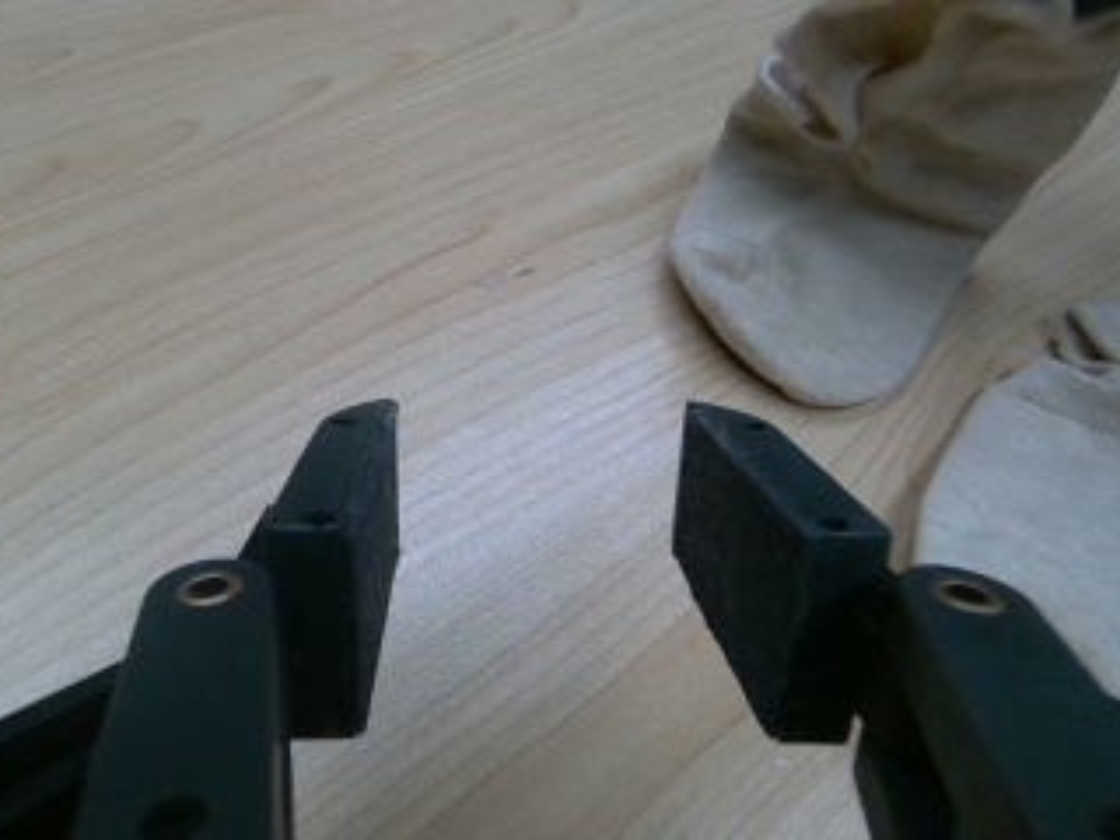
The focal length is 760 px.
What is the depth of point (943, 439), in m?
0.187
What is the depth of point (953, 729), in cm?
5.5
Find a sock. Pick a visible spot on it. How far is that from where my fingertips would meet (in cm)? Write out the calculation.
Where the fingertips would meet: at (530, 471), depth ≈ 11.4 cm
Sock: at (922, 99), depth ≈ 17.7 cm
Forward = object depth − fingertip depth = 17.7 − 11.4 = 6.3 cm
Right of the fingertips ≈ 9.8 cm
Down from the fingertips ≈ -8.3 cm
Straight-line distance = √(forward² + right² + down²) = √(6.3² + 9.8² + (-8.3)²) = 14.3 cm
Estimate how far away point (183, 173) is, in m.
0.230
